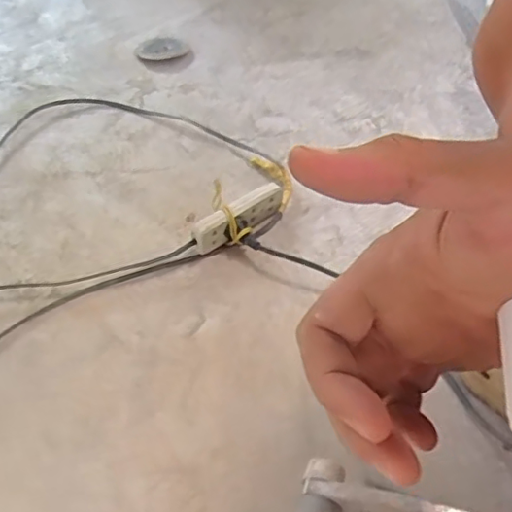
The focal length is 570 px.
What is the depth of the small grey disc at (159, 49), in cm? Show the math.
Edges: (134, 52), (189, 46)
Real size ≈ 10.8 cm
Size in pixels = √((189 − 134)² + (52 − 46)²) = 55 px
Depth = focal length × real size / size in pixels = 570 × 10.8 / 55 = 111.9 cm
